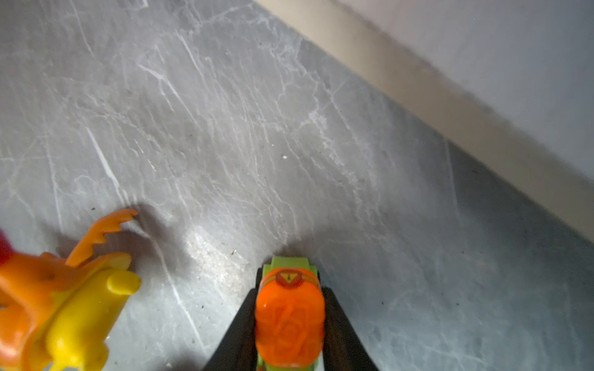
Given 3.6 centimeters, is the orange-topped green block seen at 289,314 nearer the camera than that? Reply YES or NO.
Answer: NO
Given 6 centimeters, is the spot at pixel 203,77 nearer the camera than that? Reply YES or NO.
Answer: NO
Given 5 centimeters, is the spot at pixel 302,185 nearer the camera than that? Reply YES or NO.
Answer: NO
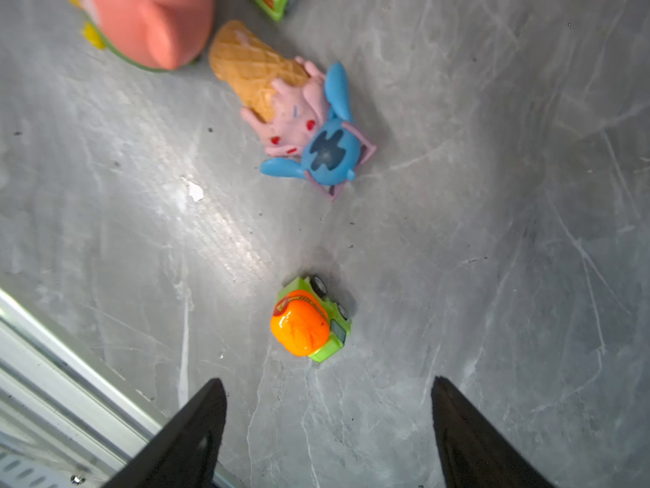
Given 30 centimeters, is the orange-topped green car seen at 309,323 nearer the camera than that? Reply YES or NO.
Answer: YES
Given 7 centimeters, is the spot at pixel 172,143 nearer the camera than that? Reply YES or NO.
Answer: NO
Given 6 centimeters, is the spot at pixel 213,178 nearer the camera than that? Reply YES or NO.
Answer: NO
